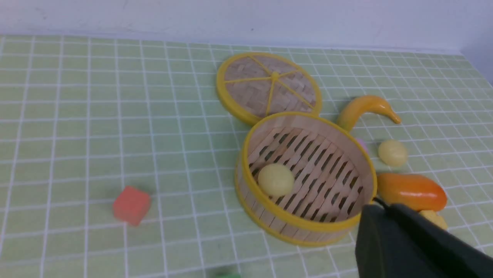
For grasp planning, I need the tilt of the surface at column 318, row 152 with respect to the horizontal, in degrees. About 1 deg
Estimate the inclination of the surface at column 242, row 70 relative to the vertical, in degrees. About 79 deg
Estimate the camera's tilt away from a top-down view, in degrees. About 42 deg
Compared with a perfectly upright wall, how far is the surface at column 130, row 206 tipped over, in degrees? About 88 deg
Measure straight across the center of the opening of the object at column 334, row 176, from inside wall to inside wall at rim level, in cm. About 21.5 cm
